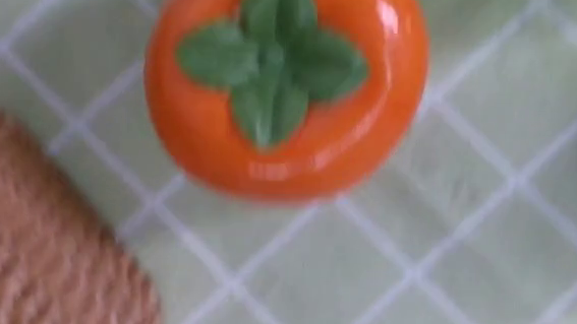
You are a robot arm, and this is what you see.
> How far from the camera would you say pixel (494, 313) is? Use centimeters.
Around 30 centimeters.
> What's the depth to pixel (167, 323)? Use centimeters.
Around 31 centimeters.
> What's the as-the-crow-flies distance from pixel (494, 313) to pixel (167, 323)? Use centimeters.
Around 11 centimeters.
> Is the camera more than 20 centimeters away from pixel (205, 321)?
Yes.
